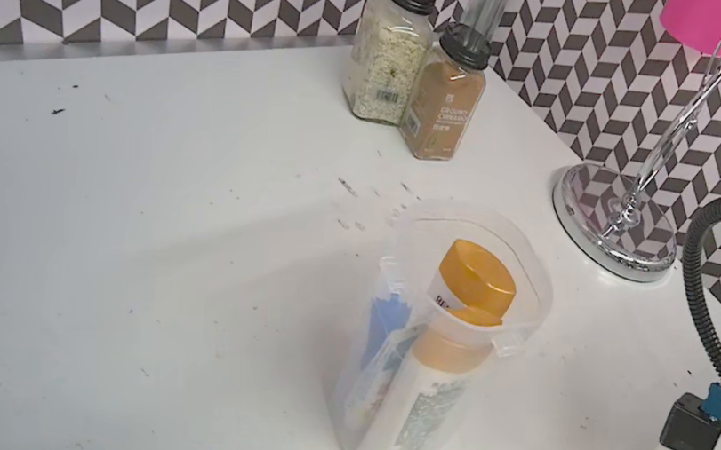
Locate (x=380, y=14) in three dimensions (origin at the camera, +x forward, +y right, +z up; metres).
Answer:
(0.533, 0.025, 0.161)

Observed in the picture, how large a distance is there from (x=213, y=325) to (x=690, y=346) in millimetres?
419

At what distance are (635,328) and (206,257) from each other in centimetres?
36.1

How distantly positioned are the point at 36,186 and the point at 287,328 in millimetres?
161

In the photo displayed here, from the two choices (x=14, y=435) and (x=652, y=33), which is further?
(x=652, y=33)

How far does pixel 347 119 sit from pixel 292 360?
0.845 feet

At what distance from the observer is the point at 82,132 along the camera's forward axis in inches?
17.96

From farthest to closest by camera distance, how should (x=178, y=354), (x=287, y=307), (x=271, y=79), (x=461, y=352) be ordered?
(x=271, y=79), (x=287, y=307), (x=178, y=354), (x=461, y=352)

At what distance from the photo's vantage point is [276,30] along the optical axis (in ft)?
2.101

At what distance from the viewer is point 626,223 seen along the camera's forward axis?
22.83 inches

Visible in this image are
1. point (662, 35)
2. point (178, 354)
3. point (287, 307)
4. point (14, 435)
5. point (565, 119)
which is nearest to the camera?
point (14, 435)

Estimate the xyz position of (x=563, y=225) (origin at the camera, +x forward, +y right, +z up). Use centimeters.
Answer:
(57.1, 20.3, -0.1)

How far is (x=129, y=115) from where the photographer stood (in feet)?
1.576

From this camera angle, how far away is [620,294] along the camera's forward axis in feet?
1.746

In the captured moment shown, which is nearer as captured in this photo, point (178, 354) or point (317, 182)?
point (178, 354)

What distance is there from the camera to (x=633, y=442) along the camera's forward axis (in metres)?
0.411

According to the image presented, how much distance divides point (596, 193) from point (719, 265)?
20.5 centimetres

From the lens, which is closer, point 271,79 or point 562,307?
point 562,307

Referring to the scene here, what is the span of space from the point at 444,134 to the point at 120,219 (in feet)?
0.901

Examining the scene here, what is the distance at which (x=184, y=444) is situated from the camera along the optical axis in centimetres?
32.9

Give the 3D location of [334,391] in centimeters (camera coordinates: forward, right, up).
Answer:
(35.6, -1.2, -9.3)

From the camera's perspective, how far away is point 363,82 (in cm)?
56.0

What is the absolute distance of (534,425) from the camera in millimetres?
396
